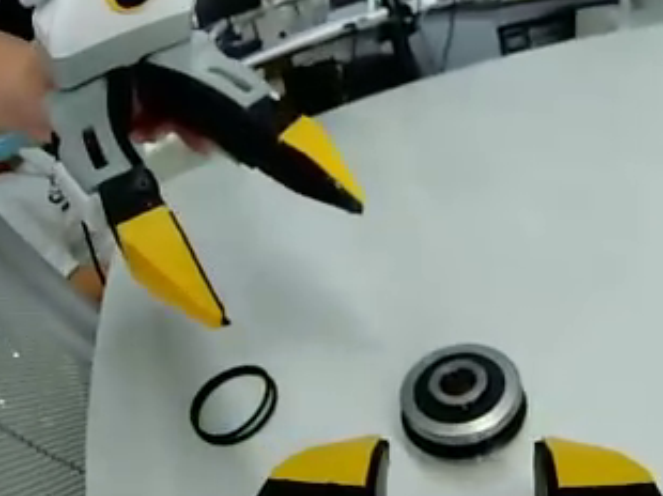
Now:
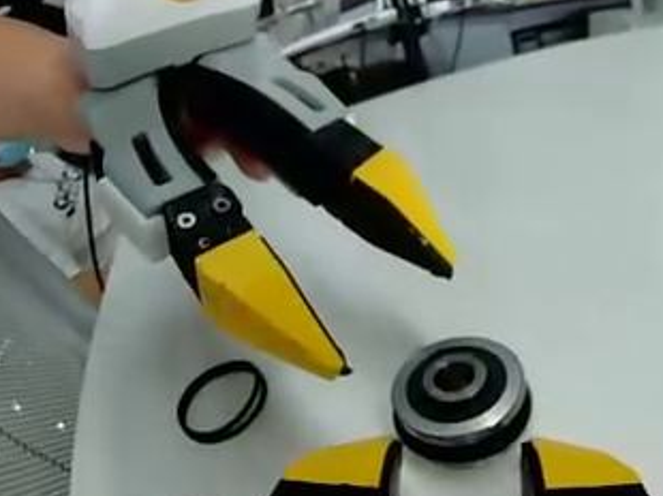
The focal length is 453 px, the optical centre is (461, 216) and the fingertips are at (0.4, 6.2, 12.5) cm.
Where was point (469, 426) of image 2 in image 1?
[472, 427]
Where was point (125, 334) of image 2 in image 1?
[127, 332]
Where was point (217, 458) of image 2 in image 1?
[232, 460]
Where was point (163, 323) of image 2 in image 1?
[161, 321]
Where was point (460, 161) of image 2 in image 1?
[450, 164]
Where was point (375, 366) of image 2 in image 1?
[380, 368]
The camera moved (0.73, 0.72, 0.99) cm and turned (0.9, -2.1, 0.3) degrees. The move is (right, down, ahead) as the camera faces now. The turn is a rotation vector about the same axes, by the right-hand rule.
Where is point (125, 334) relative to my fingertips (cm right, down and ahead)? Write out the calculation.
Match in image 1: (127, 332)
Lens distortion: too large to triangulate
Depth ≈ 20.7 cm
Right of the camera ≈ -19.9 cm
Down from the camera ≈ 7.0 cm
Offset = (right, down, depth) − fingertips = (-19.9, 7.0, 20.7) − (0.4, 6.2, 12.5) = (-20.3, 0.8, 8.2) cm
Is that point where the fingertips would close? no
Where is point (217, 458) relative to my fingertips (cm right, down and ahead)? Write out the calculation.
Match in image 1: (232, 460)
Lens distortion: too large to triangulate
Depth ≈ 13.1 cm
Right of the camera ≈ -8.9 cm
Down from the camera ≈ 8.9 cm
Offset = (right, down, depth) − fingertips = (-8.9, 8.9, 13.1) − (0.4, 6.2, 12.5) = (-9.3, 2.7, 0.6) cm
Is that point where the fingertips would close? no
